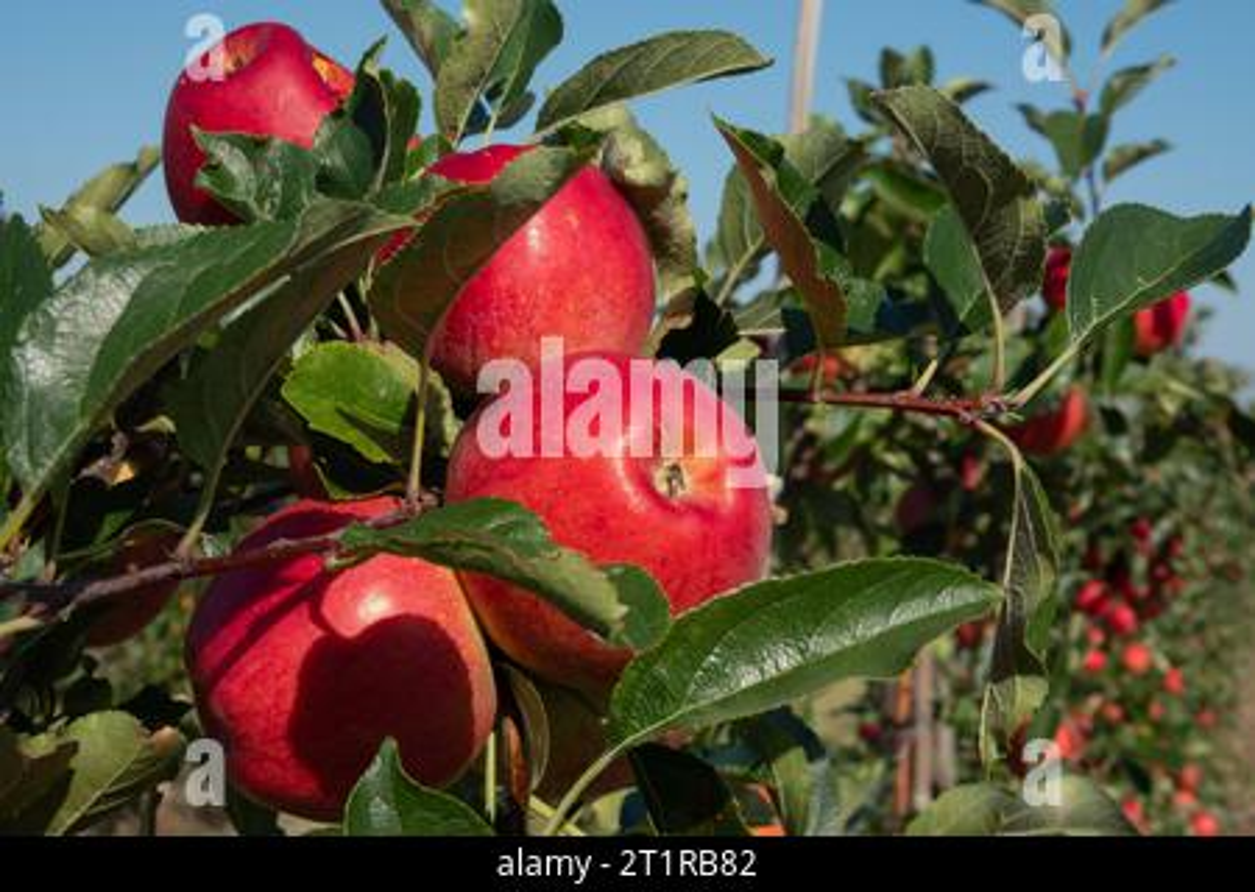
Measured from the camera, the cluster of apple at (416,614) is 21.7 inches away.
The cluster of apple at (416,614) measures 6.1 inches across.
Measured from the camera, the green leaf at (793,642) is 20.5 inches away.
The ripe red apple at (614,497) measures 3.0 inches across.
